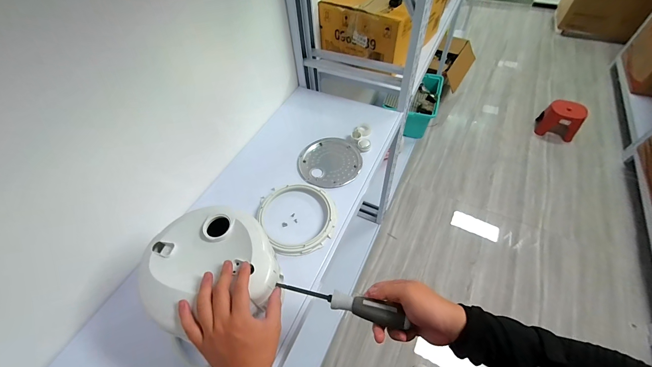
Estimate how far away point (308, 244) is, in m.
0.680
